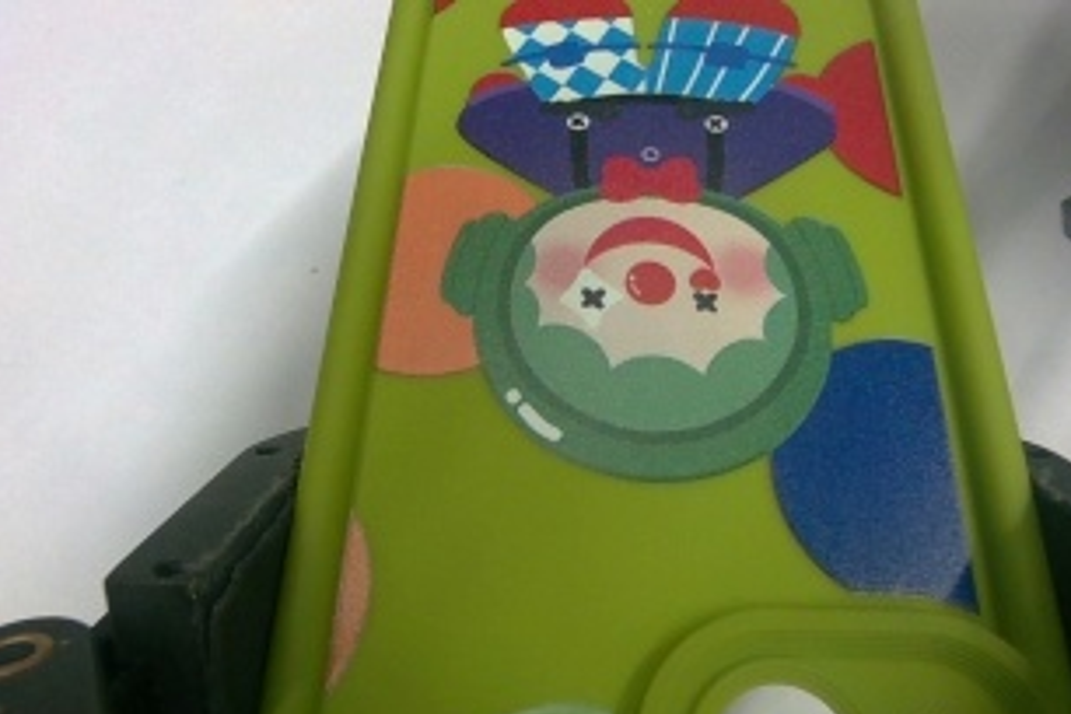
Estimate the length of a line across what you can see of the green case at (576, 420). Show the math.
Actual size: about 6.8 cm
Edges: (313, 420), (1013, 420)
Size in the image = 1013 - 313 = 700 px
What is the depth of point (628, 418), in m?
0.074
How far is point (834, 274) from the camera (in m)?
0.080
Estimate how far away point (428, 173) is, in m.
0.088
